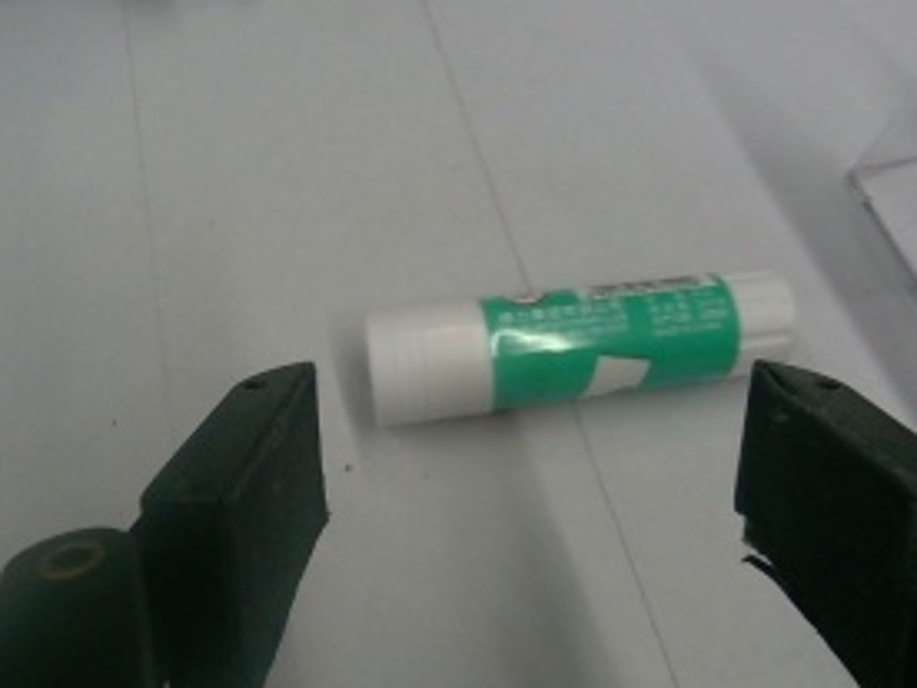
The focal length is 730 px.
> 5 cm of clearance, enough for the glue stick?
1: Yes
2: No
1: Yes
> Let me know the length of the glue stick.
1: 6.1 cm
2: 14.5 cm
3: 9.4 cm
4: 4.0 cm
3: 9.4 cm
